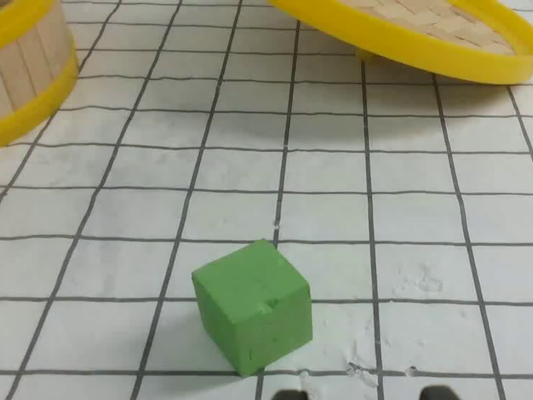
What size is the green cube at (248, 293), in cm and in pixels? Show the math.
Physical size: about 4.7 cm
Opposite edges: (225, 256), (286, 354)
Apparent size = sqrt((286 - 225)^2 + (354 - 256)^2) = 115 px
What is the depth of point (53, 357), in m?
0.267
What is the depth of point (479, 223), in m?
0.333
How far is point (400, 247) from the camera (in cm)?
31.8
